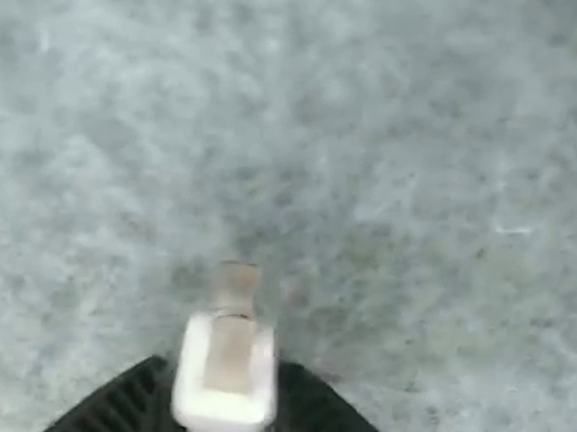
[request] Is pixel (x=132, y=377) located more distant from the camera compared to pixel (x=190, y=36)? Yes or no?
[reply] yes
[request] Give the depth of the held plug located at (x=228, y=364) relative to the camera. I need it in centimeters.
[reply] 10.0 cm
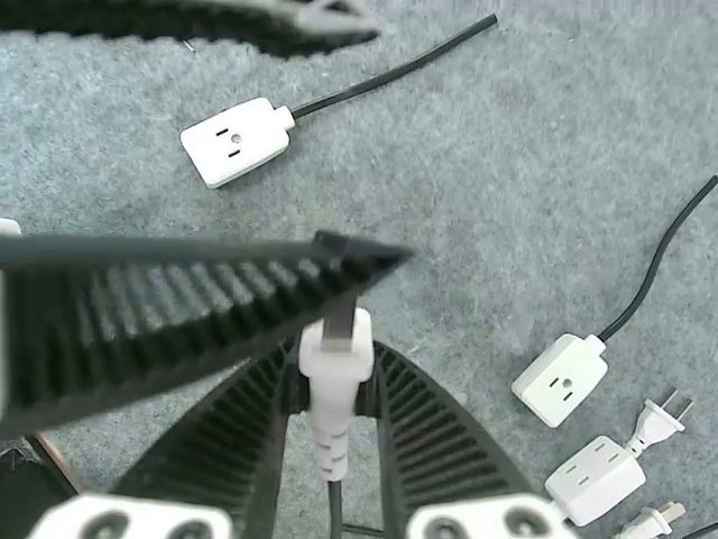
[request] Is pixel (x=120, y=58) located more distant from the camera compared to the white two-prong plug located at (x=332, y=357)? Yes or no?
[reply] yes
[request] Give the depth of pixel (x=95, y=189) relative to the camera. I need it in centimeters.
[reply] 26.7 cm
